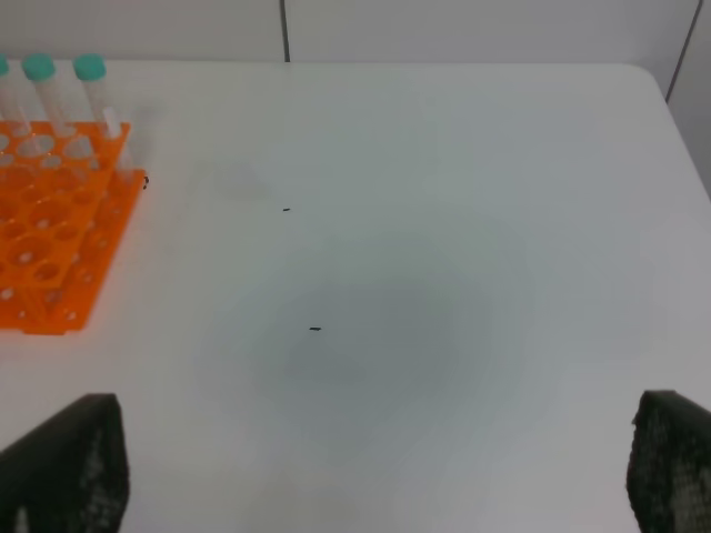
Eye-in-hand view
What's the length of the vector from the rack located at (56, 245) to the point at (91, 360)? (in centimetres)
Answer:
7.9
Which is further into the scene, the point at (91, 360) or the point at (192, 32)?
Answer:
point at (192, 32)
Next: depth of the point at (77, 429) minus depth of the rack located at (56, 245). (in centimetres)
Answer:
-35.1
